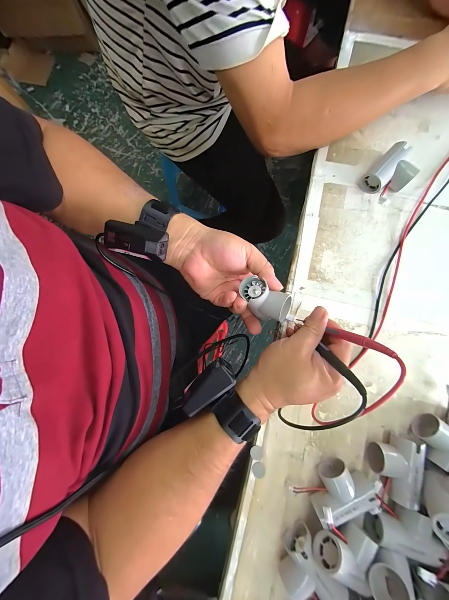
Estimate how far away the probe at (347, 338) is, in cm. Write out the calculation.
Endpoints: (295, 319), (397, 355)
Actual size ≈ 12.2 cm
Size in the image = sqrt((397 - 295)^2 + (355 - 319)^2) = 108 px
Focal length ≈ 220 px
Distance = focal length * actual size / size in the image = 220 * 12.2 / 108 = 24.9 cm
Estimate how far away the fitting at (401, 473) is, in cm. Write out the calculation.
Endpoints: (396, 435), (396, 503)
Actual size ≈ 8.5 cm
Size in the image = 503 - 435 = 68 px
Distance = focal length * actual size / size in the image = 220 * 8.5 / 68 = 27.5 cm
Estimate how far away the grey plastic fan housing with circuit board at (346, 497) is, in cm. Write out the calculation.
Endpoints: (310, 497), (378, 497)
Actual size ≈ 8.4 cm
Size in the image = 378 - 310 = 68 px
Distance = focal length * actual size / size in the image = 220 * 8.4 / 68 = 27.2 cm
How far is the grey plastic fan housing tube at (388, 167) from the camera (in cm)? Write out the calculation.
Endpoints: (363, 191), (411, 147)
Actual size ≈ 9.7 cm
Size in the image = sqrt((411 - 363)^2 + (191 - 147)^2) = 65 px
Distance = focal length * actual size / size in the image = 220 * 9.7 / 65 = 32.8 cm
